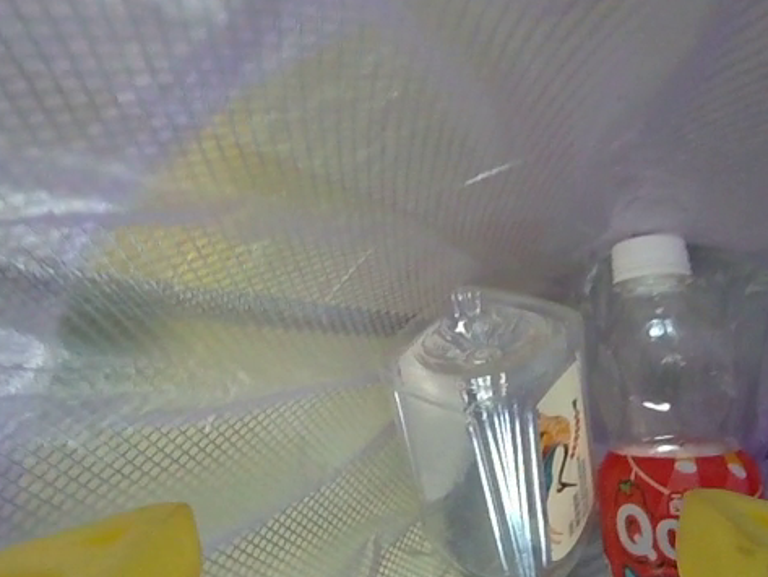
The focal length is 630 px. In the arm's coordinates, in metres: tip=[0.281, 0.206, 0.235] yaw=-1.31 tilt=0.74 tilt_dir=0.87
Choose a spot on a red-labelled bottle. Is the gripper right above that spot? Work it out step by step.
Red-labelled bottle: pixel (674, 416)
Spot straight below the gripper: (643, 429)
Offset right in the image ~ 0.011 m
Offset up in the image ~ 0.004 m
Image right, in the arm's axes = (cos(yaw), sin(yaw)) = (cos(-1.31), sin(-1.31)) = (0.258, -0.966)
Image up, in the arm's axes = (-sin(yaw), cos(yaw)) = (0.966, 0.258)
Move = offset right * image right + offset up * image up = 0.011 * (0.258, -0.966) + 0.004 * (0.966, 0.258) = (0.007, -0.010) m
Goal = tip + move = (0.281, 0.206) + (0.007, -0.010) = (0.288, 0.196) m
Distance to move = sqrt(0.007**2 + (-0.010)**2) = 0.012 m
Lined up (within 0.02 m)? 0.012 < 0.02, so yes
